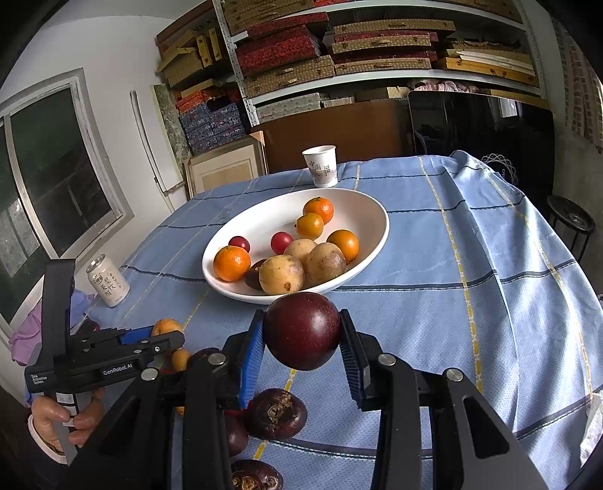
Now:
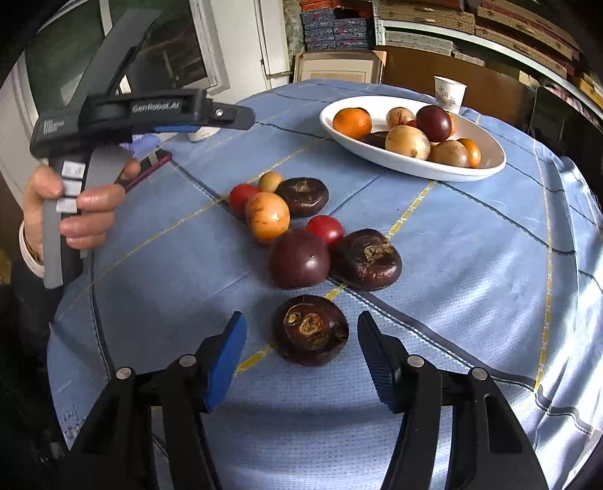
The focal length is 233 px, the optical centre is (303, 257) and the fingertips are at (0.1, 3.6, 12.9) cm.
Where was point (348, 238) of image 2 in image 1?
[252, 405]
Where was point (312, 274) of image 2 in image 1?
[235, 445]
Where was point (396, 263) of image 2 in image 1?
[298, 412]
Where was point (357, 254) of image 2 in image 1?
[263, 419]
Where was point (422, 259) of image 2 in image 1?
[327, 388]
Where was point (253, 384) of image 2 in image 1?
out of view
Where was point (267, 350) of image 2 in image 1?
out of view
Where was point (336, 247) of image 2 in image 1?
[245, 416]
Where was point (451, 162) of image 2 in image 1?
[325, 278]
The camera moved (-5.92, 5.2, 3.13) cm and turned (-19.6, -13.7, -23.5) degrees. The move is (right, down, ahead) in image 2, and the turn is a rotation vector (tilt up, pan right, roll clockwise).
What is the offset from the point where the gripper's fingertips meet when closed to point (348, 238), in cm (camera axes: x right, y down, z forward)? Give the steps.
Match in image 1: (252, 405)
Lens distortion: too large to triangulate
Estimated depth ≈ 15.1 cm
Right of the camera = (x - centre x) * depth / focal length = (348 - 303) * 15.1 / 233 = 2.9 cm
Down from the camera = (y - centre y) * depth / focal length = (238 - 257) * 15.1 / 233 = -1.2 cm
Offset = (right, down, depth) - fingertips = (2.9, -1.2, 15.1) - (0.1, 3.6, 12.9) = (2.8, -4.8, 2.2) cm
Is that point where the fingertips would close? no
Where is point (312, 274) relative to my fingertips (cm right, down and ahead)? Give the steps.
Match in image 1: (235, 445)
Lens distortion: too large to triangulate
Estimated depth ≈ 13.2 cm
Right of the camera = (x - centre x) * depth / focal length = (312 - 303) * 13.2 / 233 = 0.5 cm
Down from the camera = (y - centre y) * depth / focal length = (274 - 257) * 13.2 / 233 = 1.0 cm
Offset = (right, down, depth) - fingertips = (0.5, 1.0, 13.2) - (0.1, 3.6, 12.9) = (0.4, -2.6, 0.3) cm
Is that point where the fingertips would close? no
